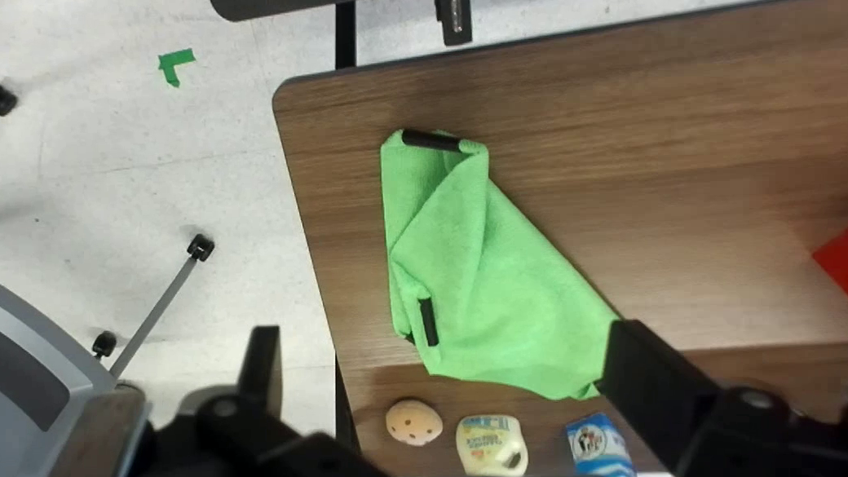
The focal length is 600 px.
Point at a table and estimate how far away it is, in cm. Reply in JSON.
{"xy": [638, 108], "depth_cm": 42.4}
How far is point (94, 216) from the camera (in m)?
1.489
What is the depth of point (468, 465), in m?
0.578
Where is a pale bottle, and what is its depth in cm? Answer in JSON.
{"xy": [491, 443], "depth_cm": 58.3}
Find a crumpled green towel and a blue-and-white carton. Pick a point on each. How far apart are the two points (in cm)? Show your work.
Crumpled green towel: at (501, 312), depth ≈ 52.7 cm
Blue-and-white carton: at (602, 449), depth ≈ 56.2 cm
Difference in the image plane ≈ 16.7 cm
Depth difference = 56.2 − 52.7 = 3.5 cm
Straight-line distance = √(difference in the image plane² + depth difference²) = √(16.7² + 3.5²) = 17.1 cm
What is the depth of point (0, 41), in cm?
125.8
